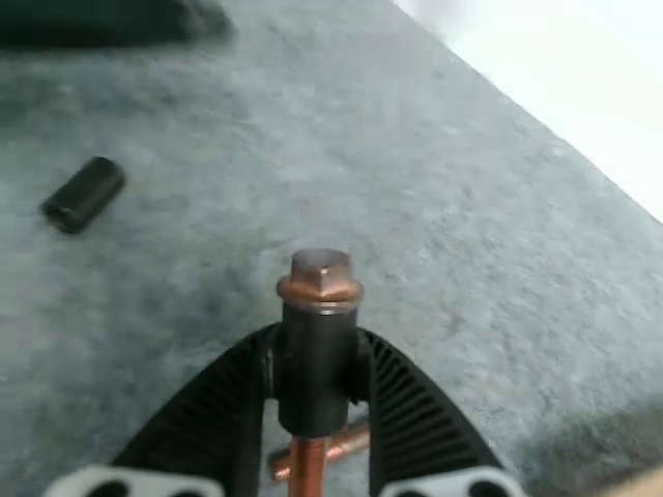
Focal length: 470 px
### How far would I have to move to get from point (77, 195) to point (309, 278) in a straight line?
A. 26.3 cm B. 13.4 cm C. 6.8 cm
B

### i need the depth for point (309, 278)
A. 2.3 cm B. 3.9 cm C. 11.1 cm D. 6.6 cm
C

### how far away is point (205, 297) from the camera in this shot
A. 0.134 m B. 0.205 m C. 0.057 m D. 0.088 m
B

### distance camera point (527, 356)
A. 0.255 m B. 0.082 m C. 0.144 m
A

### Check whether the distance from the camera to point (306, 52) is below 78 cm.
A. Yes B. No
A

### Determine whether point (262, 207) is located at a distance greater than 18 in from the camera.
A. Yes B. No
B

